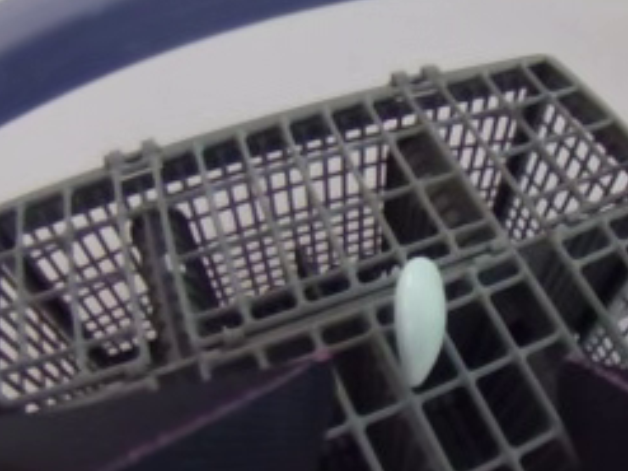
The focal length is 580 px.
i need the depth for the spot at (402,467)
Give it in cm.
It's roughly 12.8 centimeters from the lens.
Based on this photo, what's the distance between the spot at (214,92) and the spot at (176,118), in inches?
1.2 inches or so.
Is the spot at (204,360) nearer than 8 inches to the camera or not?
yes
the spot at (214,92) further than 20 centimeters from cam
yes
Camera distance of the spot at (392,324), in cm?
13.8 centimeters or so.
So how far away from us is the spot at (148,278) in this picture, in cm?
Its depth is about 16.1 centimeters.
